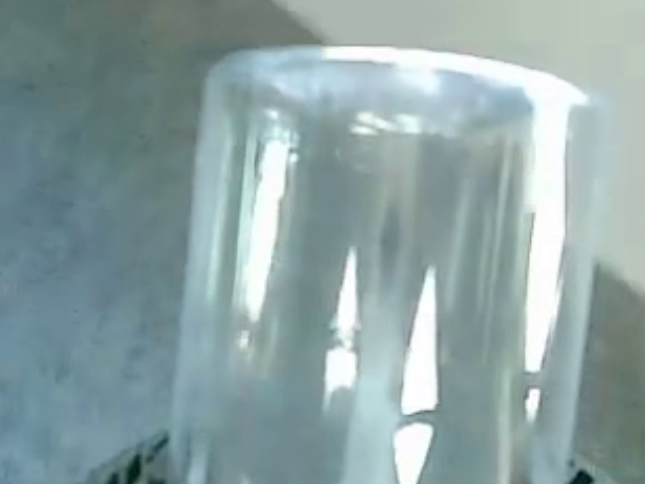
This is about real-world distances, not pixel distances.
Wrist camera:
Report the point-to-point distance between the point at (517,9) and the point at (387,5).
about 76 millimeters
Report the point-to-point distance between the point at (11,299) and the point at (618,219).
about 288 millimeters
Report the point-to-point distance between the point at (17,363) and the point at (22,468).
about 45 millimeters
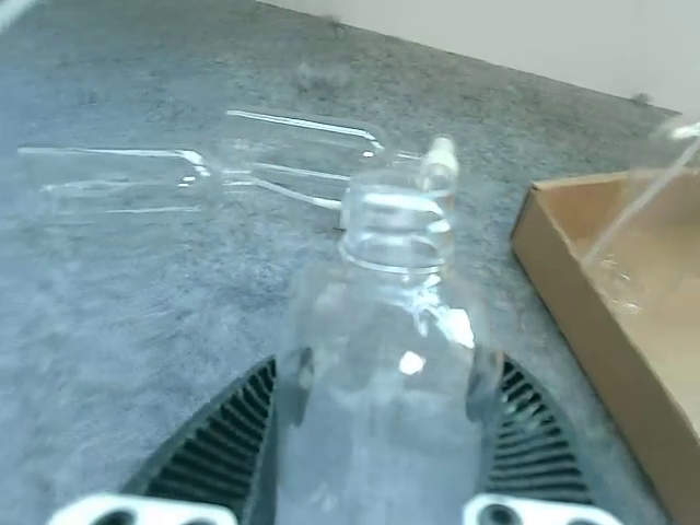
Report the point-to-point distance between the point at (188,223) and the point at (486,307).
about 164 millimeters
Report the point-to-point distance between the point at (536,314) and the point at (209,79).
about 292 millimeters
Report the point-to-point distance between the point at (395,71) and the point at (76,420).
about 333 millimeters
